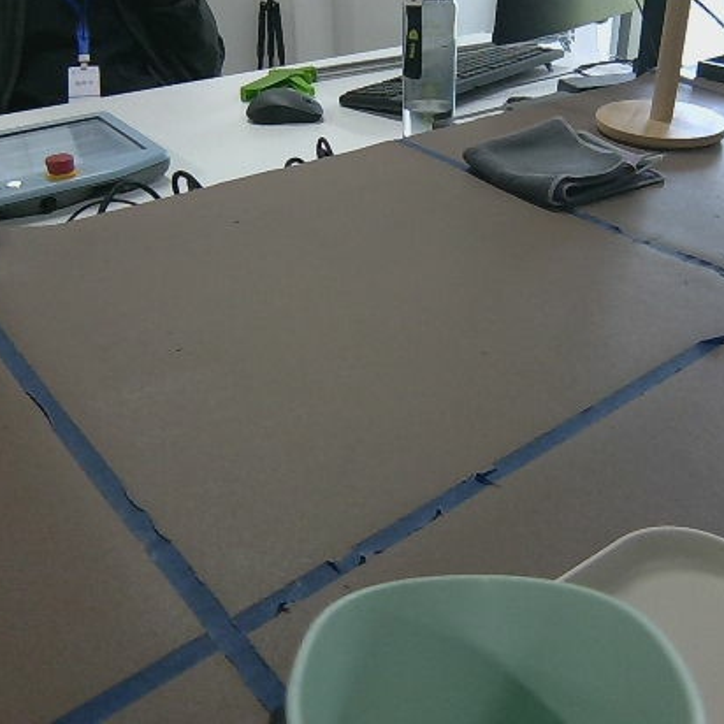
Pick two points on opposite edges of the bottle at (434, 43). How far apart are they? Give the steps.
True size ~ 6.3 cm
Edge pixels: (403, 43), (454, 43)
Size in pixels = 454 - 403 = 51 px
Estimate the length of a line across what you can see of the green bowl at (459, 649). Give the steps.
True size ~ 7.7 cm
Edge pixels: (299, 649), (673, 649)
Size in pixels = 673 - 299 = 374 px
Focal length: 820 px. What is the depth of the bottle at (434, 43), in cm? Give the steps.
Depth = focal length * true size / size in pixels = 820 * 6.3 / 51 = 101.3 cm
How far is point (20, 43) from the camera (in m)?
1.468
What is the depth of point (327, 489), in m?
0.359
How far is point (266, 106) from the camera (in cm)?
115.8
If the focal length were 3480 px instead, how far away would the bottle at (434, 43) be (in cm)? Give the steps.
Depth = focal length * true size / size in pixels = 3480 * 6.3 / 51 = 429.9 cm
